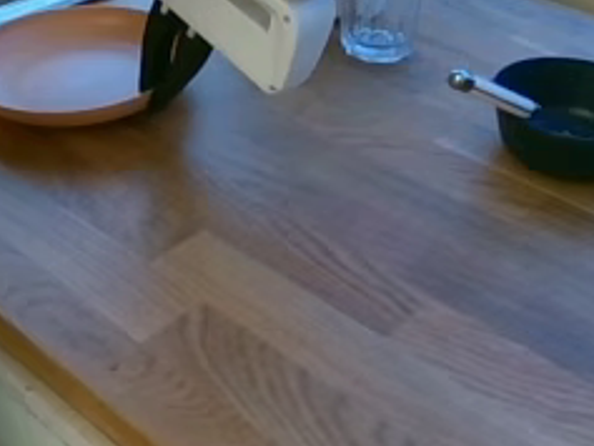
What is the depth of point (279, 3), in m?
0.612
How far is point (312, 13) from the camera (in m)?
0.615
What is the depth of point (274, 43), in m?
0.636
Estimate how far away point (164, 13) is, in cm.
70.3
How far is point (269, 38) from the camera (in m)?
0.638
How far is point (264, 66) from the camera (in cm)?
64.8
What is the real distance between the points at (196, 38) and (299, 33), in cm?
10.1
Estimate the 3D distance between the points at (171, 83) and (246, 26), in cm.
9.8
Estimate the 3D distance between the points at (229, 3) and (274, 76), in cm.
5.7
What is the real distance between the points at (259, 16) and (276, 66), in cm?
3.4
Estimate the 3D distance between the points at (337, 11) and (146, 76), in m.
0.168
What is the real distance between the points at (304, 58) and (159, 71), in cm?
13.8
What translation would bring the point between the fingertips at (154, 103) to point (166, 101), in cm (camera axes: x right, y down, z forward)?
1.0, -0.1, -1.5
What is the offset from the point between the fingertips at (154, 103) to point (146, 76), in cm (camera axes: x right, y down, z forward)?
-0.5, -2.0, -2.0
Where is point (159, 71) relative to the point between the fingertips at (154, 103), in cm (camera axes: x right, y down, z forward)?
0.5, -2.3, -2.9
